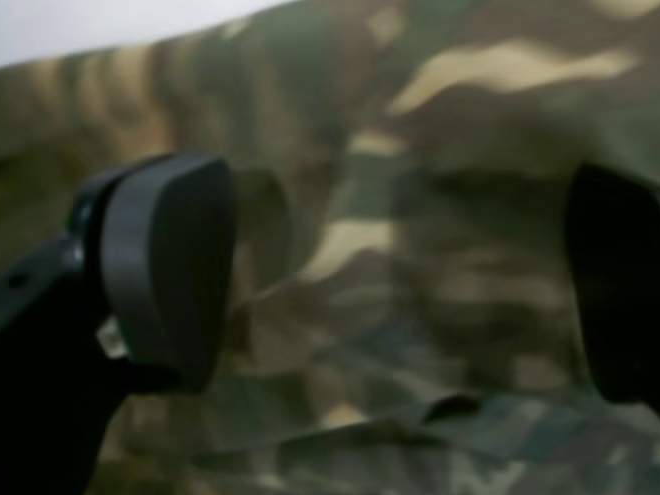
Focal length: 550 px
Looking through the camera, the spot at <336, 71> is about 0.115 m away.
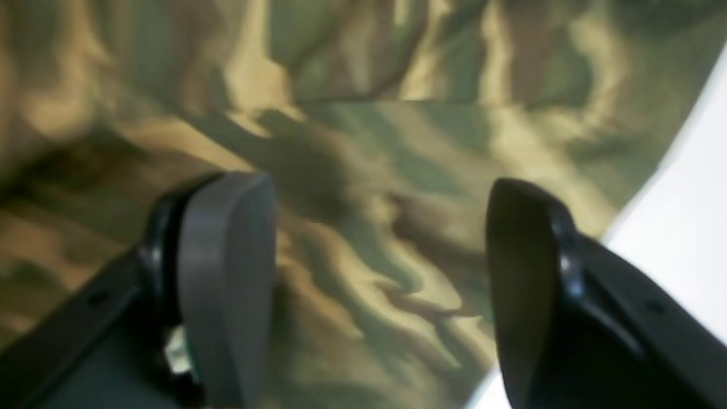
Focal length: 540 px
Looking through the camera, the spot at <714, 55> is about 0.210 m away.
